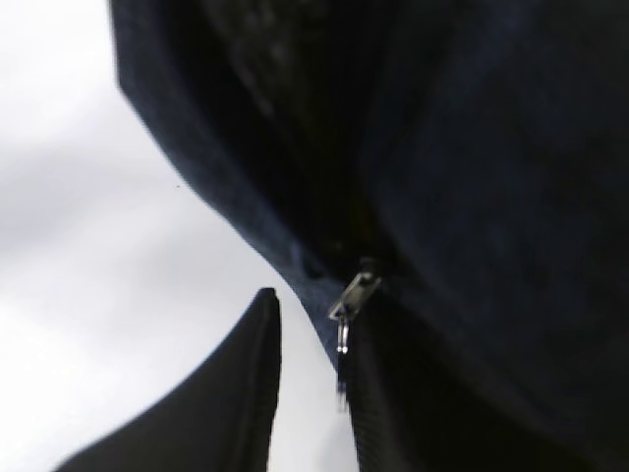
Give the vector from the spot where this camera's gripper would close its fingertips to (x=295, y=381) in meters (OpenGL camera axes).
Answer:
(-0.007, -0.033, -0.053)

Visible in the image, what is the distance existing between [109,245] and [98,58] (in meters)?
0.137

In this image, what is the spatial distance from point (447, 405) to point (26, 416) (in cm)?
18.0

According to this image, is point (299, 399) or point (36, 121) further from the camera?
point (36, 121)

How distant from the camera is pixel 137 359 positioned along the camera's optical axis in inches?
7.46

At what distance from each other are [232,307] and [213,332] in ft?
0.040

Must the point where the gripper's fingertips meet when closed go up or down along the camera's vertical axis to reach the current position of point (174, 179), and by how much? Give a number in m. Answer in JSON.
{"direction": "up", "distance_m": 0.045}

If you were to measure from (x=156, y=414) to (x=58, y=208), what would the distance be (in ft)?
0.660

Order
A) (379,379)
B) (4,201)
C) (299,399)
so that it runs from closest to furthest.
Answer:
(379,379) → (299,399) → (4,201)

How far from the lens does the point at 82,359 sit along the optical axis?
194 mm

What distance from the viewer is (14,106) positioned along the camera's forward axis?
0.929ft

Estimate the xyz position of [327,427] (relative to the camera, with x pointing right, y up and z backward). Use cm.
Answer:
(0.4, -7.0, -16.4)

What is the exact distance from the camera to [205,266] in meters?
0.206

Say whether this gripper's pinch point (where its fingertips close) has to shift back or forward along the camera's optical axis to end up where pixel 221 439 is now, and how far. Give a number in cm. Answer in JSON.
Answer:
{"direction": "back", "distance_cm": 5.9}

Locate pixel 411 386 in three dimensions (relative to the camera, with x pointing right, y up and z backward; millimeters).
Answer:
(15, -26, -76)

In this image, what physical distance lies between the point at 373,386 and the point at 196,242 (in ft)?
0.477

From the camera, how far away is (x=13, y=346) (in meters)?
0.202

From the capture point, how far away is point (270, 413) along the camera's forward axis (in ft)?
0.340

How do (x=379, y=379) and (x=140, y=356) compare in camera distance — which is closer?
(x=379, y=379)

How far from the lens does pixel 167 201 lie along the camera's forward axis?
228 millimetres

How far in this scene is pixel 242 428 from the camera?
0.065m

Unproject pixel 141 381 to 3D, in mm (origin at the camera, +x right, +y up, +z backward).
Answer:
(-67, -62, -185)

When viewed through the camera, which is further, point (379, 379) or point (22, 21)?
point (22, 21)

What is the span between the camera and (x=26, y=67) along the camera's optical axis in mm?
302

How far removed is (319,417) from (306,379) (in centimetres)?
1.4

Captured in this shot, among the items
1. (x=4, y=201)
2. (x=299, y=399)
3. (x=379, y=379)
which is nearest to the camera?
(x=379, y=379)

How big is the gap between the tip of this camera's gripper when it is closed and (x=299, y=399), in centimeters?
6.2
